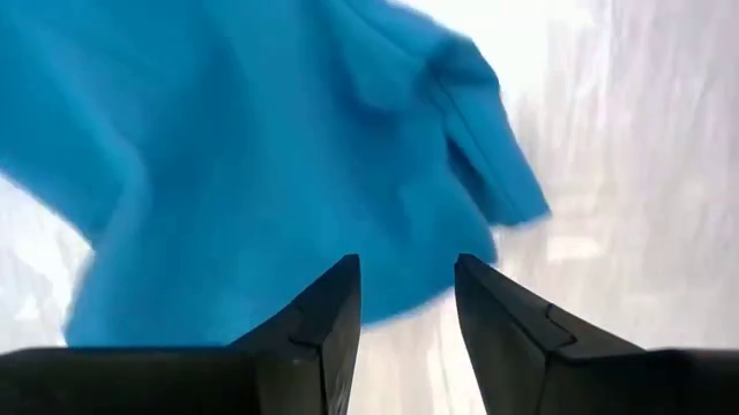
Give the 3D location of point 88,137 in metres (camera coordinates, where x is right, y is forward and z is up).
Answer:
(-0.111, 0.146, 0.028)

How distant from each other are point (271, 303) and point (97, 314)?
0.245 ft

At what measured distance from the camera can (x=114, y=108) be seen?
0.143 m

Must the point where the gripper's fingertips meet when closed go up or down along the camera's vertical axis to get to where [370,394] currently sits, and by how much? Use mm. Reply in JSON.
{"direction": "down", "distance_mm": 75}

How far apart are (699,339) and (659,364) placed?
19.1cm

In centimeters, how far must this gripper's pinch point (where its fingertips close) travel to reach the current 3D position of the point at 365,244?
5.1

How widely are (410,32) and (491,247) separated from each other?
9.3cm

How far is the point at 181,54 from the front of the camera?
139 mm

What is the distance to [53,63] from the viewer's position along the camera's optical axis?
5.41 inches

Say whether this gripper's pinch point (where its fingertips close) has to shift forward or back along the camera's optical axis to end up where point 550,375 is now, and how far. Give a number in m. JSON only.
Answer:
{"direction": "back", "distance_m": 0.052}

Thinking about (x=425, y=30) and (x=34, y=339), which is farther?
(x=34, y=339)

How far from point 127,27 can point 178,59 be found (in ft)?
0.066

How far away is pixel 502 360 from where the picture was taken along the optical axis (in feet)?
0.242

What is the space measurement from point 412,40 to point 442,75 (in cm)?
1.7

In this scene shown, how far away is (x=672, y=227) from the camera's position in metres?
0.163

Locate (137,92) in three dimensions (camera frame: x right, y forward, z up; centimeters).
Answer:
(-8.9, 14.2, 4.5)

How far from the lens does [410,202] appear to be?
6.10 inches

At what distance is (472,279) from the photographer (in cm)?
8.8

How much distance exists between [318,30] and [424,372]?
0.527 ft

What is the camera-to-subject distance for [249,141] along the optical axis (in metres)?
0.149

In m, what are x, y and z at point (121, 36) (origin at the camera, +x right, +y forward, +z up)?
(-0.092, 0.137, 0.064)

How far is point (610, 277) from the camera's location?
170mm

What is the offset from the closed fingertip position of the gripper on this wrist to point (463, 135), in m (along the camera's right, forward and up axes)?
(0.026, 0.039, 0.048)
